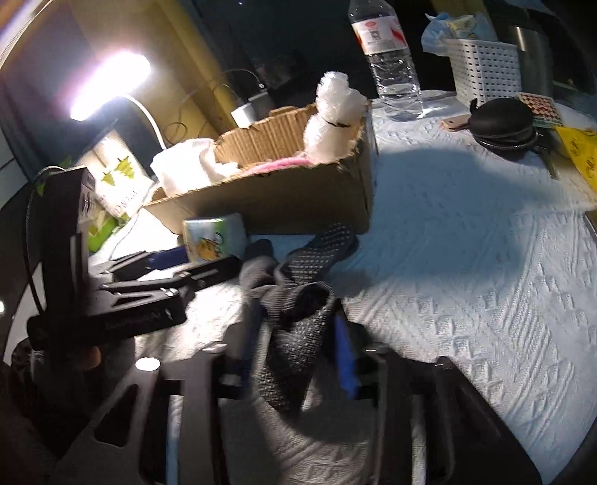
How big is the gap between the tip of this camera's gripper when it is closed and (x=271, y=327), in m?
0.021

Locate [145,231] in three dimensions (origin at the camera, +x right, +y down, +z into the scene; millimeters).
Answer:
(-272, -22, 356)

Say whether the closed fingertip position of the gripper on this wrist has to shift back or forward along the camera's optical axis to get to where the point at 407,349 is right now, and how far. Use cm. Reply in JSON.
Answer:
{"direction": "back", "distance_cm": 2.8}

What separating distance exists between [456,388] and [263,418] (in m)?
0.103

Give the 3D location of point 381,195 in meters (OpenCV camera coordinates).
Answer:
(0.073, -0.041, 0.183)

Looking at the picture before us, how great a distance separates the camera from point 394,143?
0.756ft

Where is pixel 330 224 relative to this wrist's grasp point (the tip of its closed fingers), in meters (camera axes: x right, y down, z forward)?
(0.024, -0.051, 0.037)

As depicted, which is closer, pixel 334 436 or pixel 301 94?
pixel 334 436

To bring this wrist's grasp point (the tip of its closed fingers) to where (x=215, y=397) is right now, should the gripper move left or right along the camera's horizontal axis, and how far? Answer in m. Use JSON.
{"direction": "left", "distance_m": 0.025}

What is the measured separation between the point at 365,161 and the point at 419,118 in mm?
211

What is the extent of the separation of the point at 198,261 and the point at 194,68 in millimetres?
557

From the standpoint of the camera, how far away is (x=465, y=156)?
0.170 meters

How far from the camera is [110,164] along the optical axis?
373mm

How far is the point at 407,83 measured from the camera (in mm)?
222

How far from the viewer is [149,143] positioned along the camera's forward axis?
0.552 metres

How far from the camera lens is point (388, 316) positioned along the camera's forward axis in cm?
11.8

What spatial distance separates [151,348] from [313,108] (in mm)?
290

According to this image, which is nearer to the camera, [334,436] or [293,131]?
[334,436]

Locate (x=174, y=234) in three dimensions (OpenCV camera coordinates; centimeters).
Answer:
(-17.1, -1.3, 29.6)

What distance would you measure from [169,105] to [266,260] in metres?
0.584

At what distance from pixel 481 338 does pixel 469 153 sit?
184mm

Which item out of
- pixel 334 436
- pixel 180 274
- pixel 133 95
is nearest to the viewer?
pixel 334 436

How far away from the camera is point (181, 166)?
0.274 m

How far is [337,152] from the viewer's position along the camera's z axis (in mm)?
158

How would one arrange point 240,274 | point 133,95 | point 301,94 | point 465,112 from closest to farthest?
point 240,274
point 465,112
point 133,95
point 301,94

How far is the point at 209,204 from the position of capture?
7.23 inches

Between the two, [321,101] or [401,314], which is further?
[321,101]
